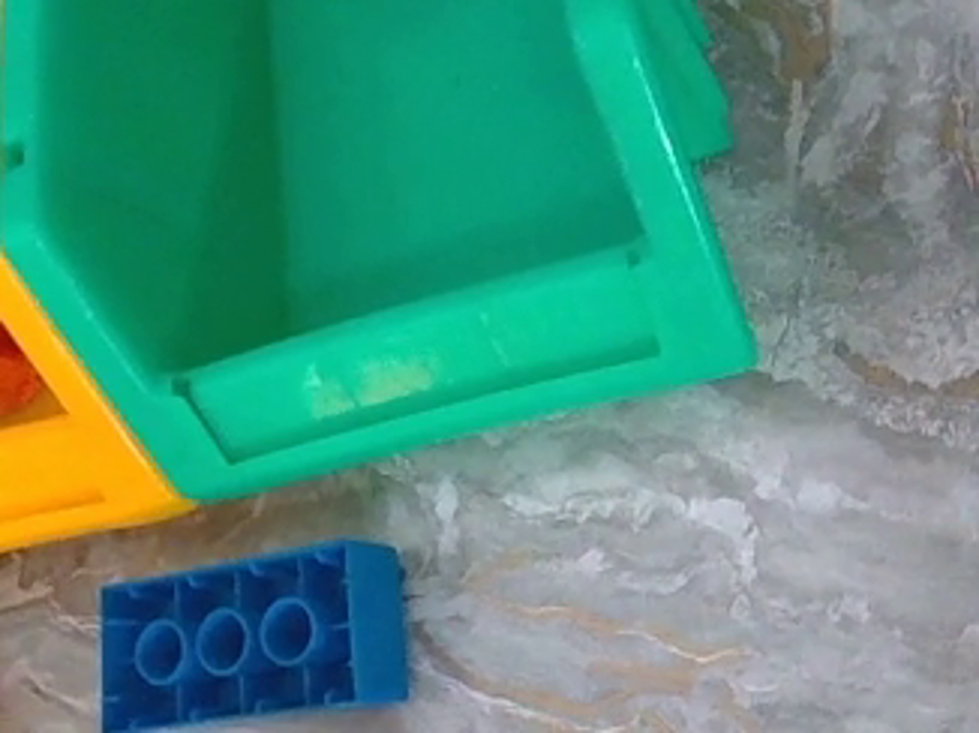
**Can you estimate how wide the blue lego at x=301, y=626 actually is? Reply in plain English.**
Best guess: 0.031m.

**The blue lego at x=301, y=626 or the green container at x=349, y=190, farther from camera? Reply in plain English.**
The green container is more distant.

